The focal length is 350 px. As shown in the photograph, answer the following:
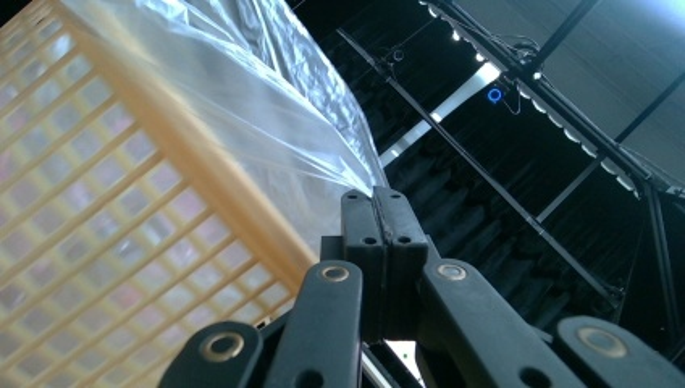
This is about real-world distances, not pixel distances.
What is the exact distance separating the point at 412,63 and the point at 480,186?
3.319 feet

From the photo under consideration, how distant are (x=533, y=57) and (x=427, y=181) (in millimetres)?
1047

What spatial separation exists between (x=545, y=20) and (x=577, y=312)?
6.314 ft

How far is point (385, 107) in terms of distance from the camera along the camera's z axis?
2.559 meters

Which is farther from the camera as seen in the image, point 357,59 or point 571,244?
point 357,59

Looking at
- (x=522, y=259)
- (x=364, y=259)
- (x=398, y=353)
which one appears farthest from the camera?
(x=522, y=259)

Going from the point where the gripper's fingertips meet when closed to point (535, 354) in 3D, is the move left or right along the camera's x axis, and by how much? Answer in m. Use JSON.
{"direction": "right", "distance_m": 0.018}

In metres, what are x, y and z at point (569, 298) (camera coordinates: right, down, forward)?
(1.448, 0.665, 2.218)

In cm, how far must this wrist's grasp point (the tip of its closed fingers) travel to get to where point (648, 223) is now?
165.5

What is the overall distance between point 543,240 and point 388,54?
1.656 m

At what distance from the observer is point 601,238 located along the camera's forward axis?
2.227 metres

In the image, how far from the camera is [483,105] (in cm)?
244.3

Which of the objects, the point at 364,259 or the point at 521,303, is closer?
the point at 364,259

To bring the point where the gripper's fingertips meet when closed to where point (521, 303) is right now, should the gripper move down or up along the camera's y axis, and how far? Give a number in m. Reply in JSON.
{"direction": "down", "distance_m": 0.686}

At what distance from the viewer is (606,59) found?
2595 mm

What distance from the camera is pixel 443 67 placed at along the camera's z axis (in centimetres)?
253.5

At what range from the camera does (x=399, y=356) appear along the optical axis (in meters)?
1.932

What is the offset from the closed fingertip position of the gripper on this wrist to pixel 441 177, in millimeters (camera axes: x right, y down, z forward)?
(665, -119, 2257)

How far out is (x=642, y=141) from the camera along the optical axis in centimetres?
249.7

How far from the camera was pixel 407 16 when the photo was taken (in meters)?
2.643

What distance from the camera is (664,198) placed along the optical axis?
1.369 meters

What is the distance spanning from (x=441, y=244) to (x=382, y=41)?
5.143 feet

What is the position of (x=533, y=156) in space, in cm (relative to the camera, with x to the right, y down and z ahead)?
(129.3, -25.4, 235.4)

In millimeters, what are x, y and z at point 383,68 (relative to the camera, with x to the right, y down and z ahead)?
(306, -915, 2569)

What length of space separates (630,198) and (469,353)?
287.4 cm

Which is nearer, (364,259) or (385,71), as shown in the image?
(364,259)

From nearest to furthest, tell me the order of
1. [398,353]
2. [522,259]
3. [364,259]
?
1. [364,259]
2. [398,353]
3. [522,259]
